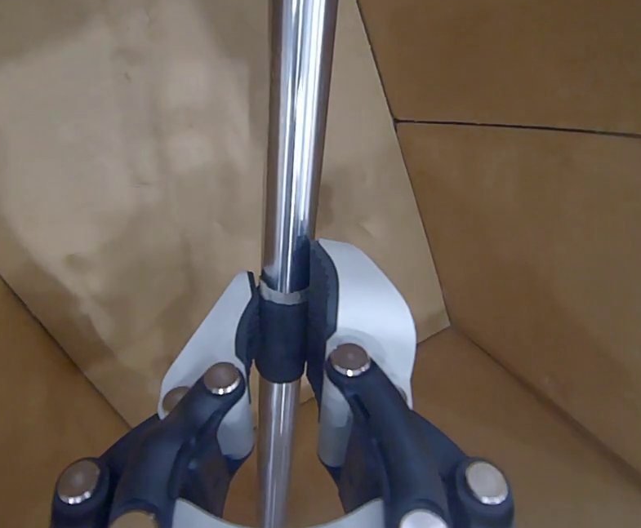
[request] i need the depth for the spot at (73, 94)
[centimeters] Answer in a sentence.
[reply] The camera's distance to the spot at (73, 94) comes out to 16.6 centimetres.
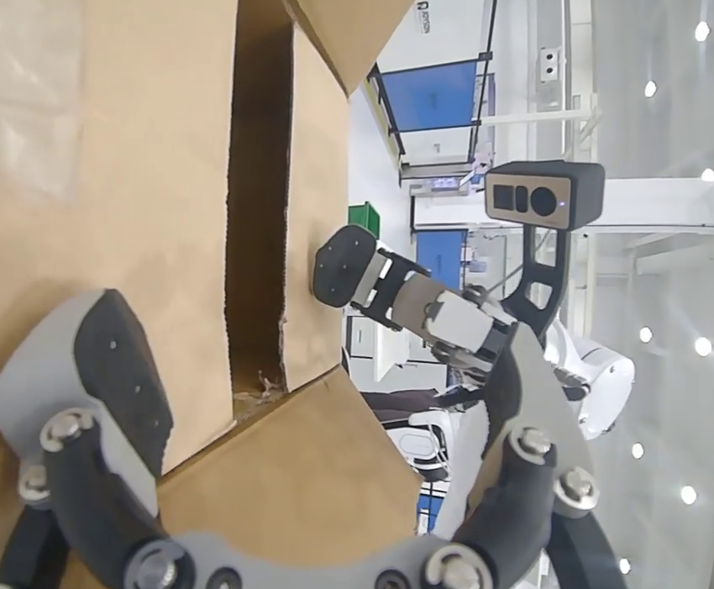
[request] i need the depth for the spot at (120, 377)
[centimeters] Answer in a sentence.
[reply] The camera's distance to the spot at (120, 377) comes out to 9.0 centimetres.
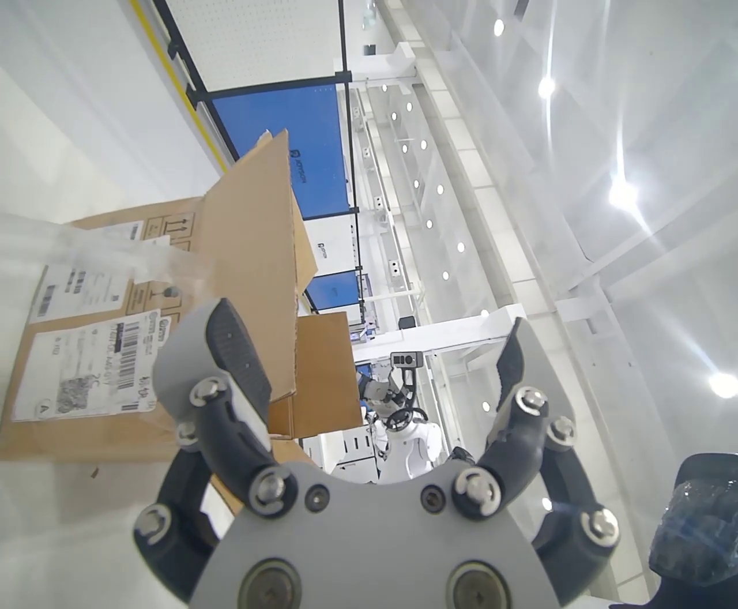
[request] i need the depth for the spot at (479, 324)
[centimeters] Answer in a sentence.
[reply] The camera's distance to the spot at (479, 324) comes out to 532.7 centimetres.
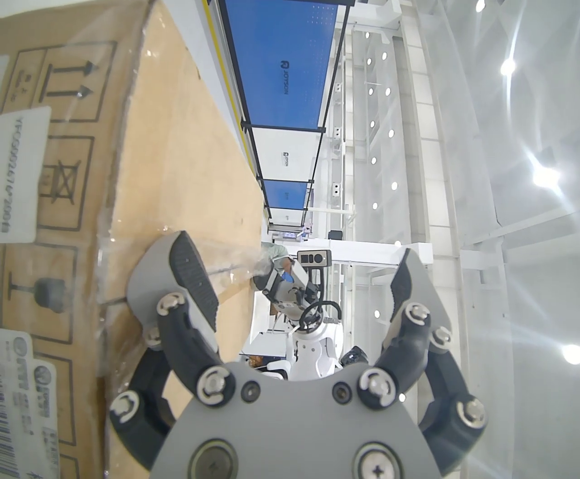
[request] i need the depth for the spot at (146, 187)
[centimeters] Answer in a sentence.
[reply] The camera's distance to the spot at (146, 187) comes out to 8.6 centimetres.
